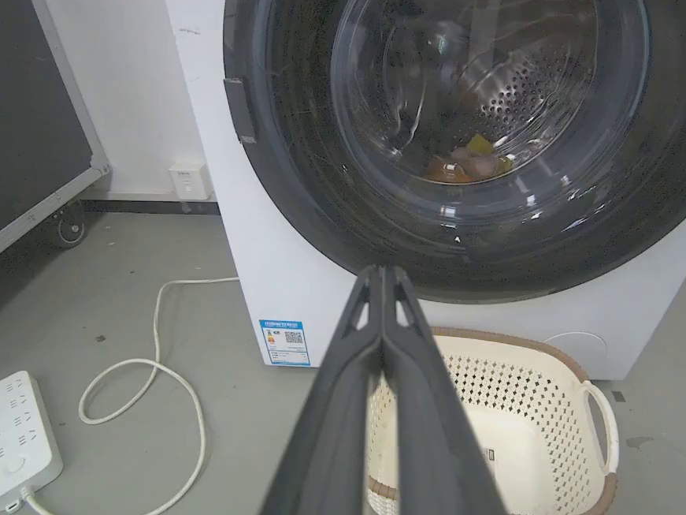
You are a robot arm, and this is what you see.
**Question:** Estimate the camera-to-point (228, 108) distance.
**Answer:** Approx. 0.418 meters

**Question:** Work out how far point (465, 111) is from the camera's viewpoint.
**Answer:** Approx. 0.412 meters

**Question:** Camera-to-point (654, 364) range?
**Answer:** Approx. 0.634 meters

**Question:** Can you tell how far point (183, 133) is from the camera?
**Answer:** Approx. 1.069 meters

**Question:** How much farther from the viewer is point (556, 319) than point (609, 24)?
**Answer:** Approx. 0.200 meters

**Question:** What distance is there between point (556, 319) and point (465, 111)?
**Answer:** Approx. 0.324 meters

